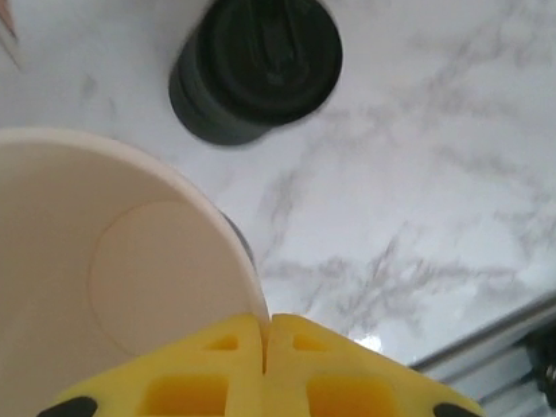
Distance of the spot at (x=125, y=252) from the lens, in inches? 6.8
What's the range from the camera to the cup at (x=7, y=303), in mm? 142
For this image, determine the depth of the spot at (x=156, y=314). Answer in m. 0.174
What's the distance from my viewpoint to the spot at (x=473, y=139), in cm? 47.7
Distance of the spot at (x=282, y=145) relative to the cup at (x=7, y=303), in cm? 28.8
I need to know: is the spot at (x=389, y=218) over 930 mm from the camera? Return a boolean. False
